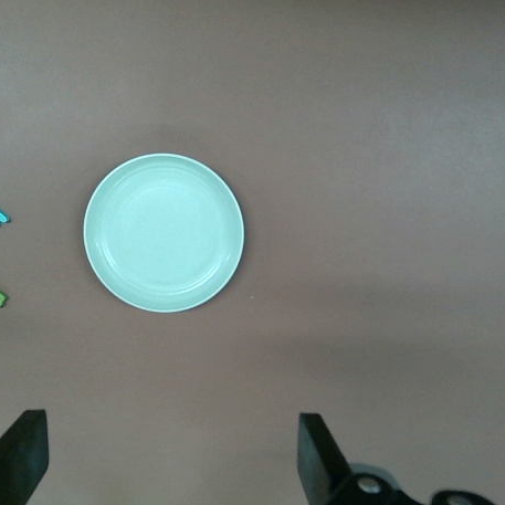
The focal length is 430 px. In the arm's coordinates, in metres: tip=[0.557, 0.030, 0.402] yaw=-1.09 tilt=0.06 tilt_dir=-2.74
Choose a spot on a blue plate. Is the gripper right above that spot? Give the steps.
Blue plate: at (164, 223)
Going straight down, the gripper lands at: (195, 258)
Error right in the picture ~ -0.039 m
Error up in the picture ~ 0.045 m
Picture right, in the arm's axes = (cos(yaw), sin(yaw)) = (cos(-1.09), sin(-1.09)) = (0.462, -0.887)
Picture up, in the arm's axes = (-sin(yaw), cos(yaw)) = (0.887, 0.462)
Move = error right * picture right + error up * picture up = -0.039 * (0.462, -0.887) + 0.045 * (0.887, 0.462) = (0.022, 0.055) m
New position = tip + move = (0.557, 0.030) + (0.022, 0.055) = (0.579, 0.085) m
Distance to move = sqrt(0.022**2 + 0.055**2) = 0.059 m
Lined up (within 0.02 m)? 0.059 >= 0.02, so no
